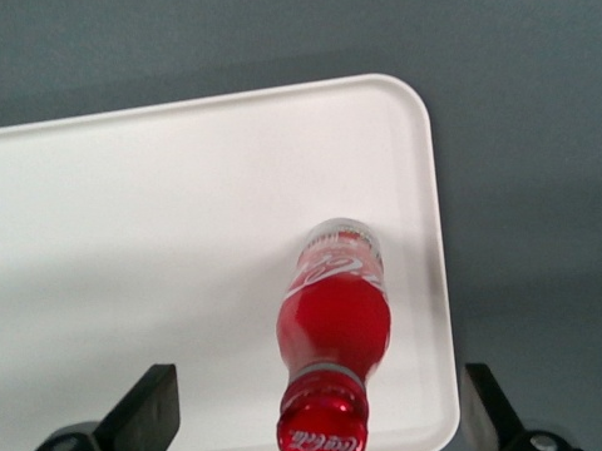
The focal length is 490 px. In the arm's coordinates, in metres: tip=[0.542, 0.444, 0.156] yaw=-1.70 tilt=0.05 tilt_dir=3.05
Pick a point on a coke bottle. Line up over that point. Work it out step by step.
Coke bottle: pixel (332, 328)
Where the gripper would land: (320, 331)
Gap right in the image ≈ 0.004 m
Gap up in the image ≈ -0.001 m
Image right, in the arm's axes = (cos(yaw), sin(yaw)) = (cos(-1.70), sin(-1.70)) = (-0.129, -0.992)
Image up, in the arm's axes = (-sin(yaw), cos(yaw)) = (0.992, -0.129)
Move = gap right × image right + gap up × image up = 0.004 × (-0.129, -0.992) + (-0.001) × (0.992, -0.129) = (-0.002, -0.004) m
New position = tip + move = (0.542, 0.444) + (-0.002, -0.004) = (0.540, 0.440) m
Distance to move = √((-0.002)² + (-0.004)²) = 0.004 m
Lined up already (within 0.02 m)? 0.004 < 0.02, so yes
